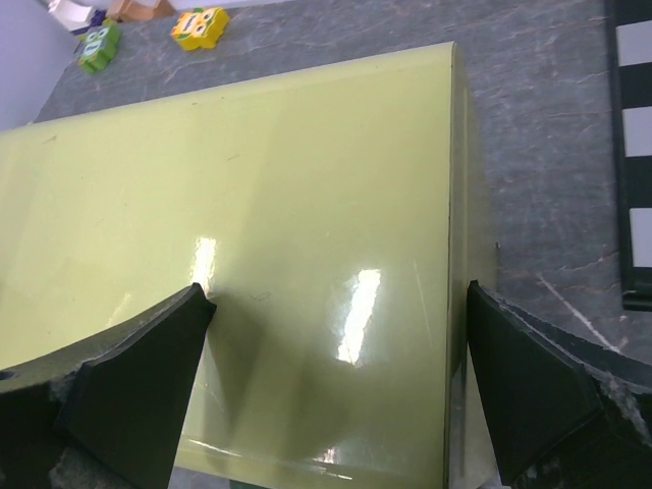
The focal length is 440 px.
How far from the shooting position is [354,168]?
0.455 ft

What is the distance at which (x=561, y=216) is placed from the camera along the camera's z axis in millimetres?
300

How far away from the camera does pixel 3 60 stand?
68.3 cm

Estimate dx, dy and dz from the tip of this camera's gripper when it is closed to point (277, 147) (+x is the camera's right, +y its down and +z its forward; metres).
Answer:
(-0.019, -0.051, 0.004)

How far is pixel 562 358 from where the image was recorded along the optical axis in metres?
0.083

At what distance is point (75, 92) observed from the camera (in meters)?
0.644

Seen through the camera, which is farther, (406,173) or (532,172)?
(532,172)

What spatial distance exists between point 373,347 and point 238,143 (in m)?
0.089

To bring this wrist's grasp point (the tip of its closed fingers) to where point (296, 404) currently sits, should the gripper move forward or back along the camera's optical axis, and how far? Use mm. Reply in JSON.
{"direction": "back", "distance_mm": 21}

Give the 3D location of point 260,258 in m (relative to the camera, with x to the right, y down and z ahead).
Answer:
(-0.021, 0.004, 0.145)

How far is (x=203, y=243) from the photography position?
15.6cm

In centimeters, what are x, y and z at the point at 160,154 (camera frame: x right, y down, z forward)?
(-6.6, -3.6, 17.7)

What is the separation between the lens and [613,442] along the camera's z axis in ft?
0.218

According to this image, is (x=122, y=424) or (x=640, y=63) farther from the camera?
(x=640, y=63)

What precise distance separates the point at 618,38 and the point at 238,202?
0.300 m

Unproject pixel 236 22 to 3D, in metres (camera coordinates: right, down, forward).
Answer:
(-0.111, -0.276, 0.550)

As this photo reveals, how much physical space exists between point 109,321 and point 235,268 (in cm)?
5.8

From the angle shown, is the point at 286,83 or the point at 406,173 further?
the point at 286,83

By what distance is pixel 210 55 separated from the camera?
1.786ft

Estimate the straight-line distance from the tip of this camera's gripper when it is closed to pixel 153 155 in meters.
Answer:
0.094

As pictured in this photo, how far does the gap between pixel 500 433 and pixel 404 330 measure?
36mm

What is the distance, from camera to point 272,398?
5.20 inches

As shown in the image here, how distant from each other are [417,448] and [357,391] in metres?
0.021

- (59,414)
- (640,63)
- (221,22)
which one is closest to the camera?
(59,414)

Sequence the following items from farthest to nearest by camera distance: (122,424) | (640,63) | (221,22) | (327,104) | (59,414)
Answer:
(221,22) → (640,63) → (327,104) → (122,424) → (59,414)

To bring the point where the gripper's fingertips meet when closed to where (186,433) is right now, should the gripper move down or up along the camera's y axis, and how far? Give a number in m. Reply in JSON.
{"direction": "down", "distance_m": 0.044}
